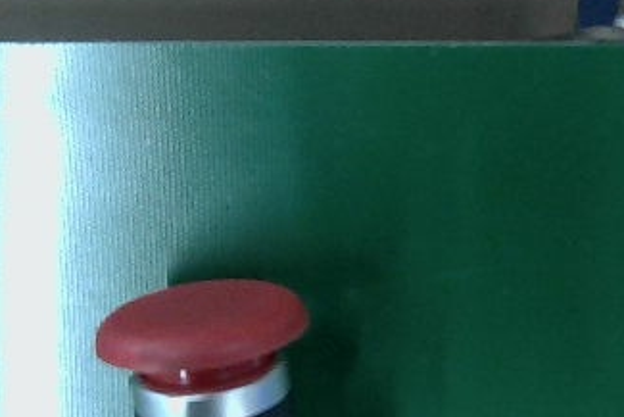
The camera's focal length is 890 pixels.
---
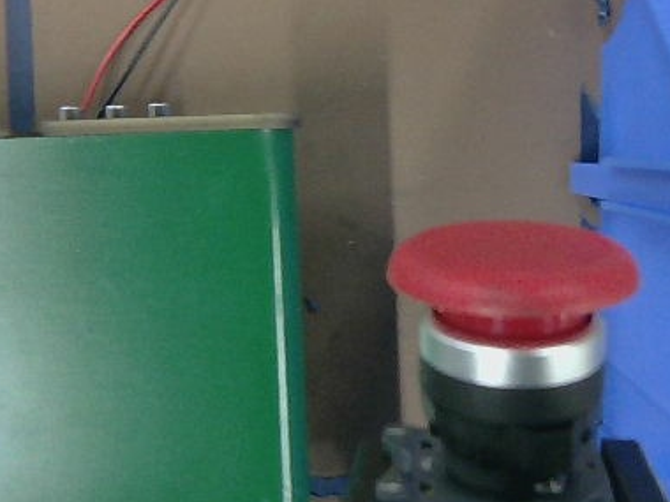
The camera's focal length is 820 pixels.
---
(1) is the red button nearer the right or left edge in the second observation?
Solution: Right
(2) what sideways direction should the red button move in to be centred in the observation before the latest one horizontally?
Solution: Right
